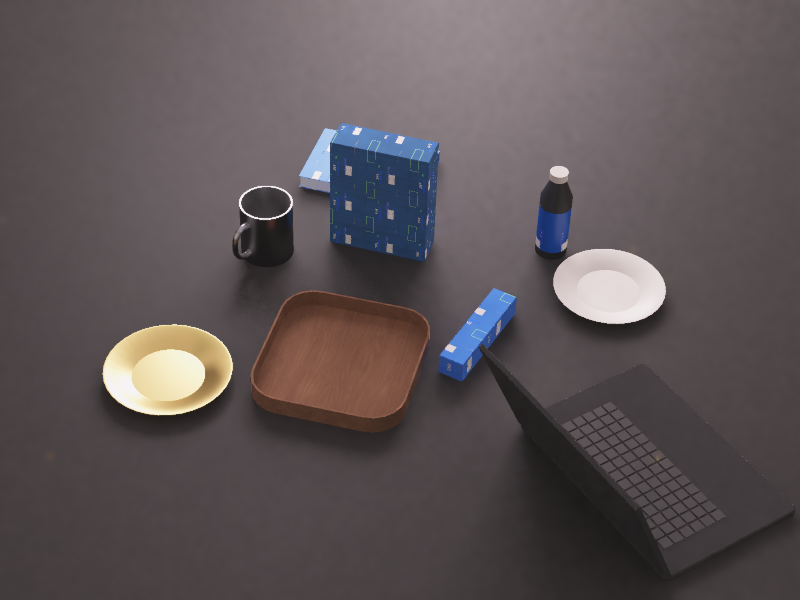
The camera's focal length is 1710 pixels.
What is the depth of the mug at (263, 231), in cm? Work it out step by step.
True size ~ 13.1 cm
Edges: (263, 186), (263, 266)
Size in the image = 266 - 186 = 80 px
Depth = focal length * true size / size in the image = 1710 * 13.1 / 80 = 280.0 cm
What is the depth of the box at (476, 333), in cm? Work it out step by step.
True size ~ 5.1 cm
Edges: (464, 324), (490, 344)
Size in the image = sqrt((490 - 464)**2 + (344 - 324)**2) = 33 px
Depth = focal length * true size / size in the image = 1710 * 5.1 / 33 = 264.3 cm
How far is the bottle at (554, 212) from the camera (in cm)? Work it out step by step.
True size ~ 5.0 cm
Edges: (539, 211), (570, 214)
Size in the image = sqrt((570 - 539)**2 + (214 - 211)**2) = 31 px
Depth = focal length * true size / size in the image = 1710 * 5.0 / 31 = 275.8 cm
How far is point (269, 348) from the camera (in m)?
2.637
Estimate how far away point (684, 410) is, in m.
2.553
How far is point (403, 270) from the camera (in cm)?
278.9
